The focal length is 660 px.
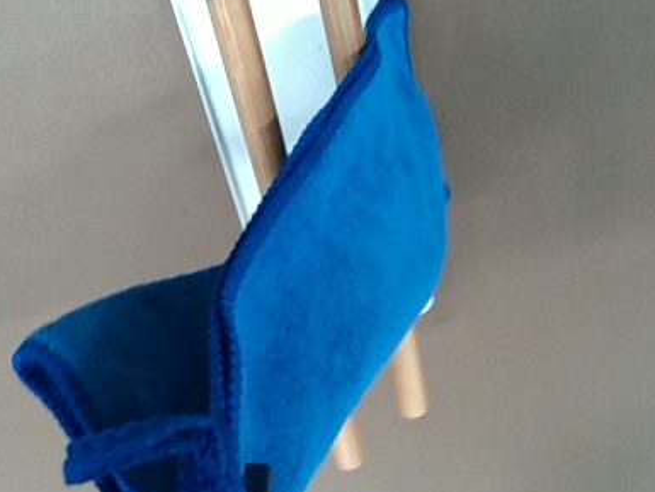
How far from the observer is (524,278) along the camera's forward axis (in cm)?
45.2

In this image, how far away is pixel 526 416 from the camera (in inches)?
19.97

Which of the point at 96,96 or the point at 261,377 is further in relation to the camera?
the point at 96,96

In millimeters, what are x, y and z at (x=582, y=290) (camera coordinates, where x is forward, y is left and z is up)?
(461, -172, -31)

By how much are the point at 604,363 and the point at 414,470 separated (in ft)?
0.538

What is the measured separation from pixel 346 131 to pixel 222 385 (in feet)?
0.357

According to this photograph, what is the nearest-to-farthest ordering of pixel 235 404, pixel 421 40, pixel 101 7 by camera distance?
pixel 235 404
pixel 101 7
pixel 421 40

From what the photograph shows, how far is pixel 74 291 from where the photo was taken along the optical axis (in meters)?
0.422

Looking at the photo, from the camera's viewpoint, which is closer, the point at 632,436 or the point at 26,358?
the point at 26,358

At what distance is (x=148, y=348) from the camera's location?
152mm

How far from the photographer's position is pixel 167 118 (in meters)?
0.379

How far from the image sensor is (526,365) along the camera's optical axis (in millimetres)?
485

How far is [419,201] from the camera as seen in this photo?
10.43 inches

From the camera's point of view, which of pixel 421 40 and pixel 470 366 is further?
pixel 470 366

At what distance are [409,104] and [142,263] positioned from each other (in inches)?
8.78

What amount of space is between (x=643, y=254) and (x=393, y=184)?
28.1cm

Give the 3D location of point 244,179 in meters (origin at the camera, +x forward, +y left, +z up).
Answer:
(0.391, 0.050, 0.039)

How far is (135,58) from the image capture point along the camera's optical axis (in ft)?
1.190

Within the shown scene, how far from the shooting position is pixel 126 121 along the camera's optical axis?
377 mm

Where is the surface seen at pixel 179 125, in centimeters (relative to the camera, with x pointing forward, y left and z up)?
(38.1, 8.6, 7.0)

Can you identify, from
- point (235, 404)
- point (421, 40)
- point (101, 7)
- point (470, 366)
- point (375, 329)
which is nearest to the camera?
point (235, 404)

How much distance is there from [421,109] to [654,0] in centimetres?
18.6

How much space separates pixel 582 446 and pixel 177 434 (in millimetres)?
480
